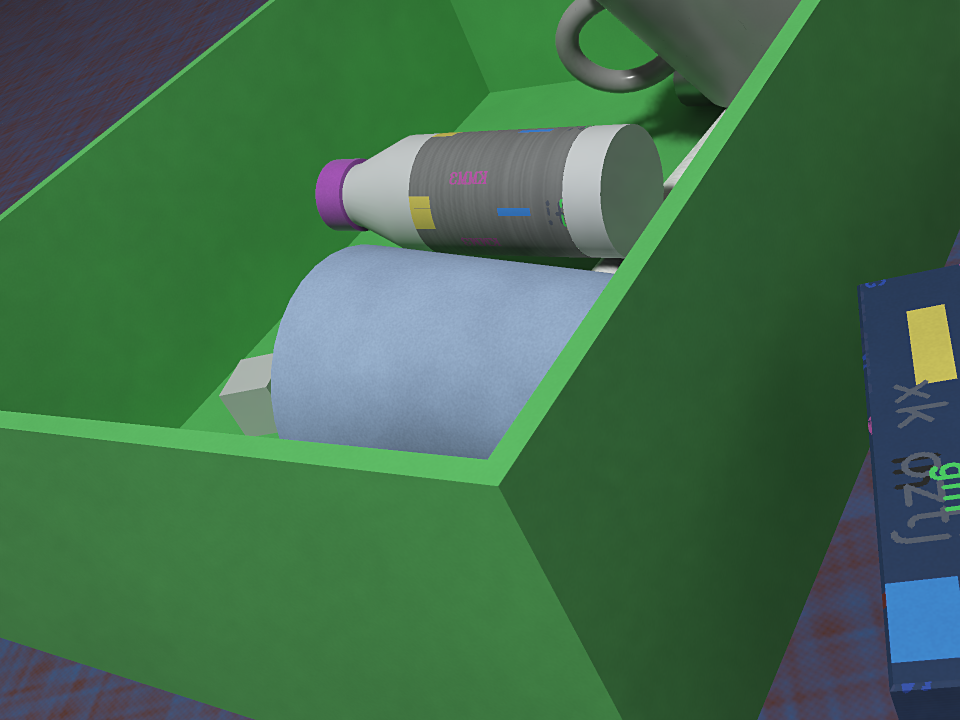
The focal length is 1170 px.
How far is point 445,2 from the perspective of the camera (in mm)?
641

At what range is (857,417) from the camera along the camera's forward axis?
0.33 metres

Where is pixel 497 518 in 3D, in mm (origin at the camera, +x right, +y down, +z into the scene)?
(3, 28, 207)

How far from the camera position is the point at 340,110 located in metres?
0.58

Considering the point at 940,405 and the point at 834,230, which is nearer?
the point at 940,405

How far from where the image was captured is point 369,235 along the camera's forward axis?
1.925 ft

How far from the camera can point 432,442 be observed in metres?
0.33

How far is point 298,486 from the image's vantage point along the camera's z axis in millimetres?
237

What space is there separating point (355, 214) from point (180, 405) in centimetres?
11.7

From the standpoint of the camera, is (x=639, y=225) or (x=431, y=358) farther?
(x=639, y=225)

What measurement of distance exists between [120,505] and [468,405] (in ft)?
0.31

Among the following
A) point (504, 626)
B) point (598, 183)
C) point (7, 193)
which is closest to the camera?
point (504, 626)

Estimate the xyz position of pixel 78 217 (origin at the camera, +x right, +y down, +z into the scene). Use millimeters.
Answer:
(-160, -57, 467)

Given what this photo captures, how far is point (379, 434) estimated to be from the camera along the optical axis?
33.8 centimetres

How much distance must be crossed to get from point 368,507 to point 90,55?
1.10 metres

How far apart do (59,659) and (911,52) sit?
1.152 ft

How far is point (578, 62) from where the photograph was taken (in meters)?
0.50

